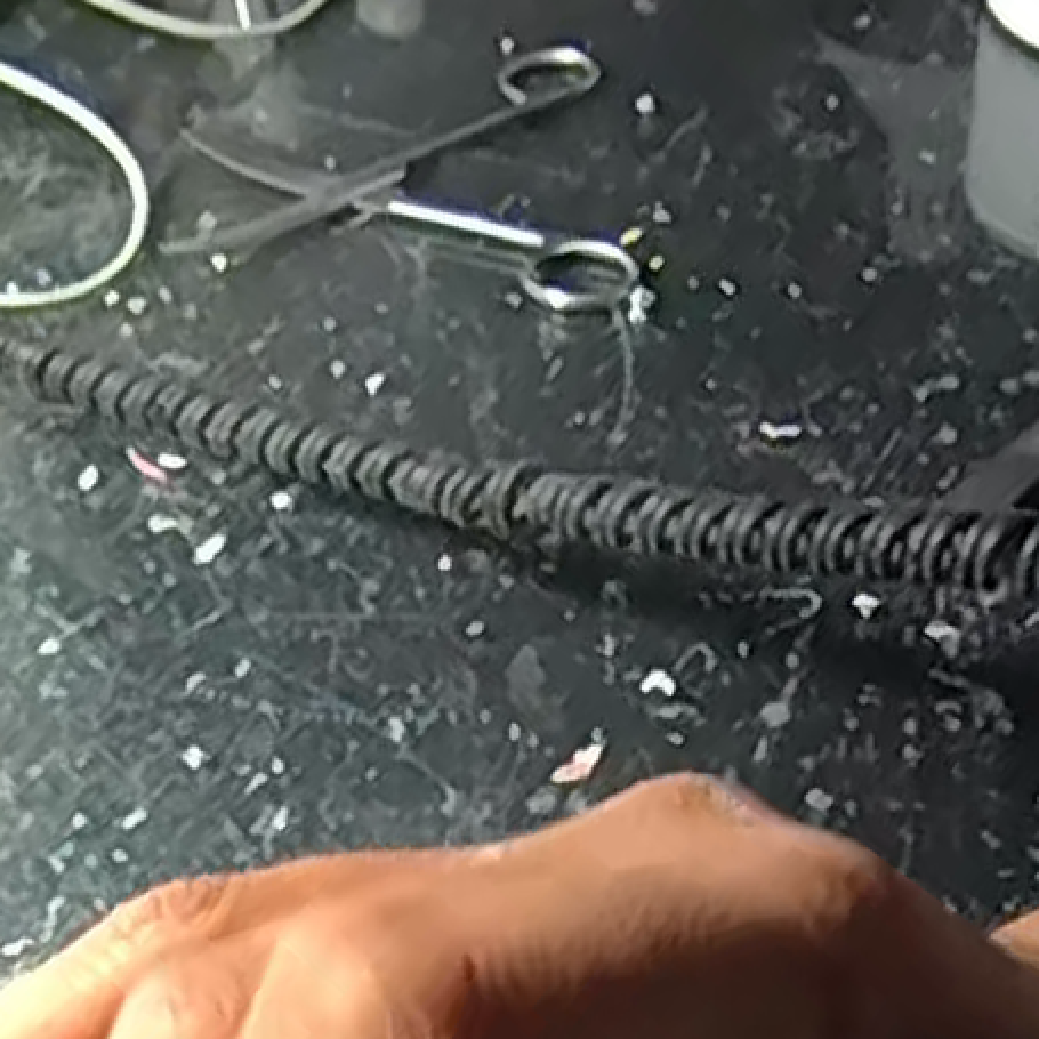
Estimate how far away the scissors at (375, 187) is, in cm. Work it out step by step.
Edges: (188, 148), (601, 64)
True span across the line of sight ≈ 11.3 cm
Span in the image = √((601 - 188)² + (148 - 64)²) = 421 px
Focal length ≈ 1660 px
Distance = focal length × true span / span in the image = 1660 × 11.3 / 421 = 44.6 cm
